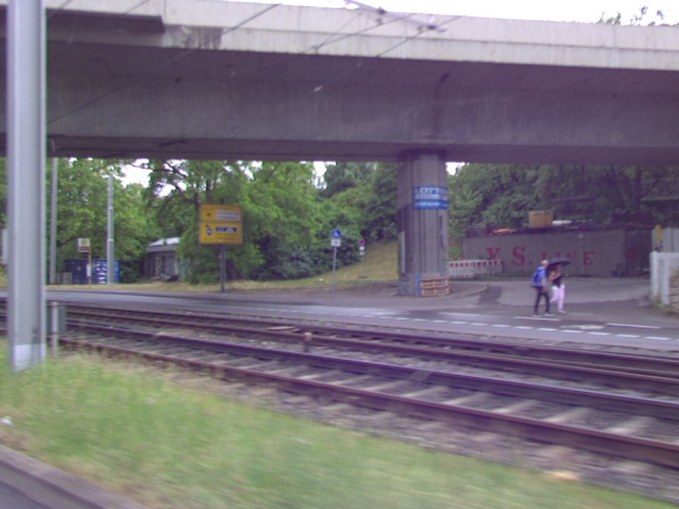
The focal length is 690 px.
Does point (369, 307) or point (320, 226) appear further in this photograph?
point (320, 226)

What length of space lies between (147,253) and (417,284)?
4975 centimetres

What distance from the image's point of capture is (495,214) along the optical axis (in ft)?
170

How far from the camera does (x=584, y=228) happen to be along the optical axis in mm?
38634

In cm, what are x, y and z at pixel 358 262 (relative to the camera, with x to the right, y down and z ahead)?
(183, 69, 6067)

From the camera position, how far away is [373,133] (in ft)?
94.7

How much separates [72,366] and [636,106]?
86.8ft

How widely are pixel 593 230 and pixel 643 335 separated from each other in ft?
76.7

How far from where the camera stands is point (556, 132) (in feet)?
96.3

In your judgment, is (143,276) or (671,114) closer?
(671,114)

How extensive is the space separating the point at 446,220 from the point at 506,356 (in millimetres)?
20435

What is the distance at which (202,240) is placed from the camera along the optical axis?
45.9 metres

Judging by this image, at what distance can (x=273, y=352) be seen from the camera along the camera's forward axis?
1254cm

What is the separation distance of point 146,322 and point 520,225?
121 ft

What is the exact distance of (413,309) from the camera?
90.3ft

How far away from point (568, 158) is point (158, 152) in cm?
1843

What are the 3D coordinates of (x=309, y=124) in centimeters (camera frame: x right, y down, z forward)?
(-111, -512, 2850)

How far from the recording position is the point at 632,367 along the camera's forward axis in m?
9.31

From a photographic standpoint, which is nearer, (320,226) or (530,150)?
(530,150)

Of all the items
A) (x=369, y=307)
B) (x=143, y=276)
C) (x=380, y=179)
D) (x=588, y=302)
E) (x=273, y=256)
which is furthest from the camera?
(x=143, y=276)

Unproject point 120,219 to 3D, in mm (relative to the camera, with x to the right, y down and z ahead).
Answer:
(-18400, -2943, 62202)

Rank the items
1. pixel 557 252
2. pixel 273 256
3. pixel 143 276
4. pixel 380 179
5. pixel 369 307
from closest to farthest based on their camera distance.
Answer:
pixel 369 307 → pixel 557 252 → pixel 273 256 → pixel 380 179 → pixel 143 276

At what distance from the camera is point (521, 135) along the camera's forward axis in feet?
96.3
